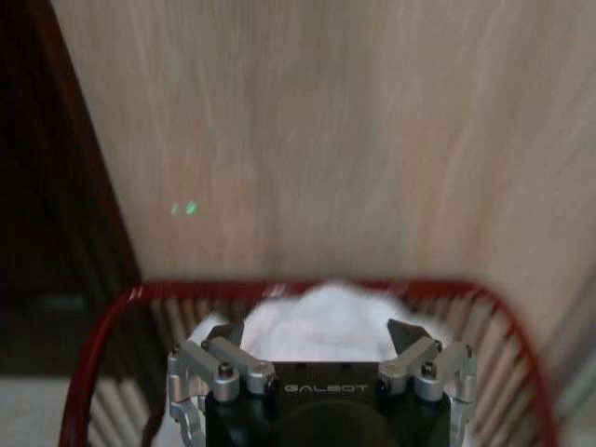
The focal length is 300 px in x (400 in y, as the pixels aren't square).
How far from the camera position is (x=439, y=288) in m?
0.357

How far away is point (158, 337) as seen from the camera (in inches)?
15.04

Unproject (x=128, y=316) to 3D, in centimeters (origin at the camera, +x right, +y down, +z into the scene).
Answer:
(-20.7, 8.0, 36.2)

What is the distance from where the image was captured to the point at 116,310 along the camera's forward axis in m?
0.350

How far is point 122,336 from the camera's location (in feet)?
1.183

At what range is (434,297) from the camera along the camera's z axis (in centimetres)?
36.0

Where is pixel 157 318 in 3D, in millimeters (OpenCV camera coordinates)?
(-177, 83, 372)

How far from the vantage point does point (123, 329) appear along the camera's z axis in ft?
1.183

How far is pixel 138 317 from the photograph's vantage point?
36.8 cm

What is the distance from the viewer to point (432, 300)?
0.361m

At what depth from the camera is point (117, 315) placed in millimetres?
350
